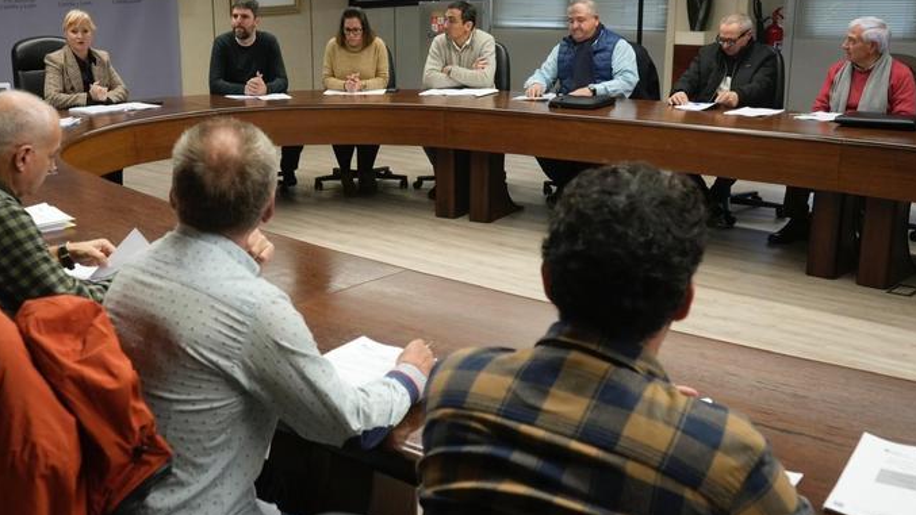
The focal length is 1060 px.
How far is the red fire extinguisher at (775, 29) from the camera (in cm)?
811.7
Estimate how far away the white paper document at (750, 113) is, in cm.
503.1
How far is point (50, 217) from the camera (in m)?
3.03
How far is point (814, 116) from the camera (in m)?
4.92
